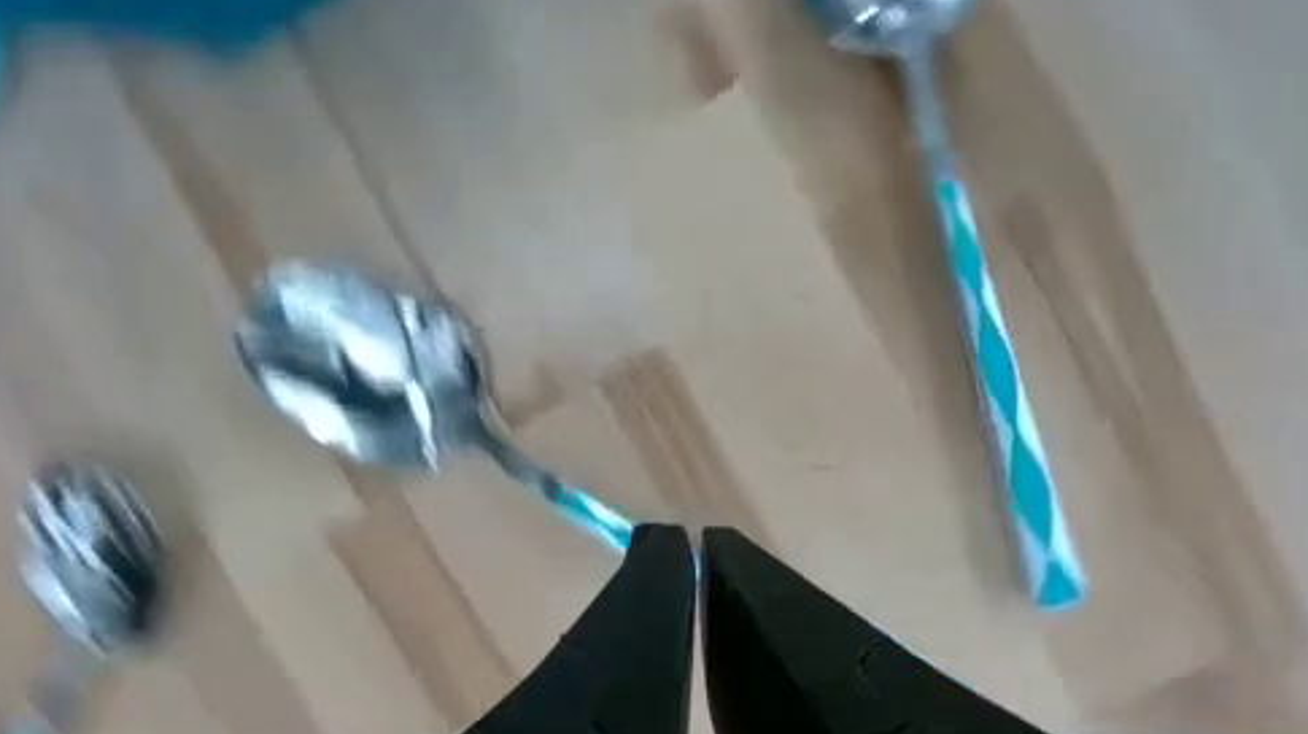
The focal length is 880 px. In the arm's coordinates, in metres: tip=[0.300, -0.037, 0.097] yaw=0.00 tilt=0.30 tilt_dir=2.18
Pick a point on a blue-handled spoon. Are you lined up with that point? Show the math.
Blue-handled spoon: at (416, 408)
Where the gripper would land: (744, 456)
Error right in the image ≈ -0.078 m
Error up in the image ≈ 0.011 m
Image right, in the arm's axes = (cos(yaw), sin(yaw)) = (cos(0.00), sin(0.00)) = (1.000, 0.000)
Image up, in the arm's axes = (-sin(yaw), cos(yaw)) = (0.000, 1.000)
Move = error right × image right + error up × image up = -0.078 × (1.000, 0.000) + 0.011 × (0.000, 1.000) = (-0.078, 0.011) m
New position = tip + move = (0.300, -0.037) + (-0.078, 0.011) = (0.222, -0.026) m
Length of the move = √((-0.078)² + 0.011²) = 0.079 m
Lined up (within 0.02 m)? 0.079 ≥ 0.02, so no
